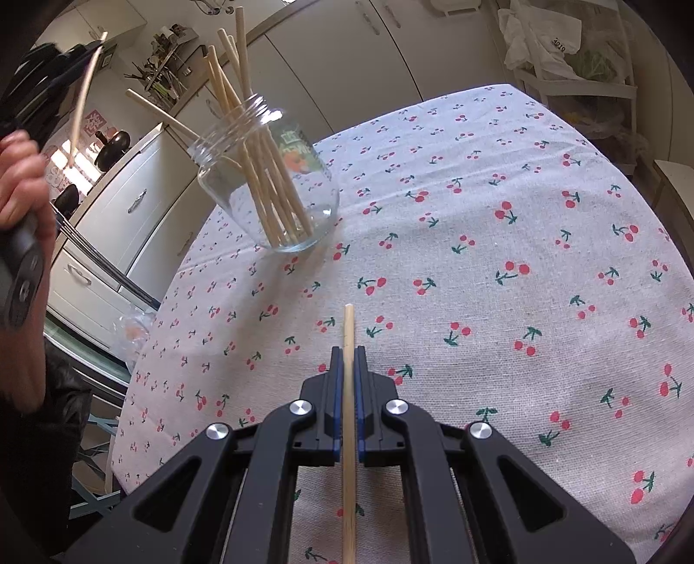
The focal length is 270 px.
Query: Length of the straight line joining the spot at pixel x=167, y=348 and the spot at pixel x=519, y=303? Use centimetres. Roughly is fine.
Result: 31
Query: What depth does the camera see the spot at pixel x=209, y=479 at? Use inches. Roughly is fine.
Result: 2
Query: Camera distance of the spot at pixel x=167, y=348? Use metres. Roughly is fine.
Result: 0.24
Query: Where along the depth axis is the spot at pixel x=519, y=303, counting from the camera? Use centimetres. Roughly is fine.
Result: 10
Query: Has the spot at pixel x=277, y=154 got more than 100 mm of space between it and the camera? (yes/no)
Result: yes
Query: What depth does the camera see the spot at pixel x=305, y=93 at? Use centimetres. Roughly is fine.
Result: 78
